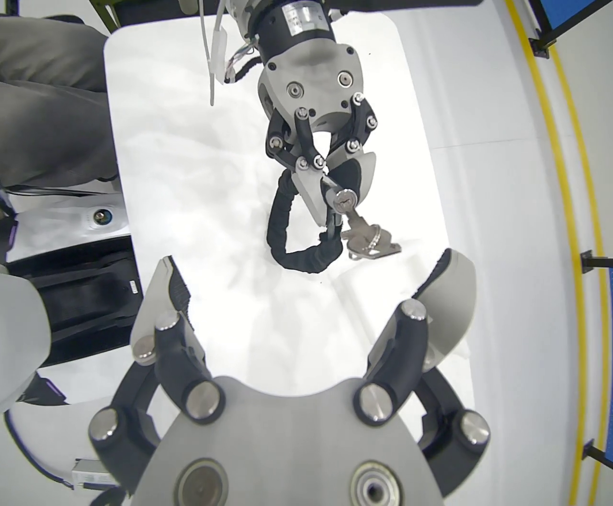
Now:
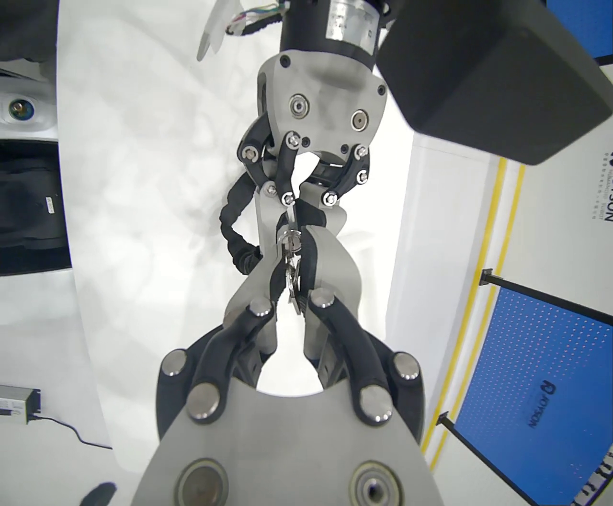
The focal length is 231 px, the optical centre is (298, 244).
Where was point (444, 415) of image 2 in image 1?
[590, 444]
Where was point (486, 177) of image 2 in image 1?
[542, 154]
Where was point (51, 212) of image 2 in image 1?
[135, 292]
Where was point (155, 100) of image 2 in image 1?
[197, 179]
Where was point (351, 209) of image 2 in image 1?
[387, 221]
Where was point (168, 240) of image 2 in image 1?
[226, 289]
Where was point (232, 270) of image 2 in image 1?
[286, 306]
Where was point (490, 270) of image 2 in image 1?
[589, 252]
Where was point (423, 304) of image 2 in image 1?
[521, 313]
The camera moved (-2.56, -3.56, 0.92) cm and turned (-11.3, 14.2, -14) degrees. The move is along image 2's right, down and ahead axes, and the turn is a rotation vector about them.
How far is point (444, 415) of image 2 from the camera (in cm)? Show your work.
Same point in image 1: (590, 444)
Lens distortion: too large to triangulate
Depth ≈ 216.6 cm
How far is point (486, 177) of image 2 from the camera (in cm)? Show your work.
Same point in image 1: (542, 154)
Lens distortion: too large to triangulate
Depth ≈ 156.1 cm
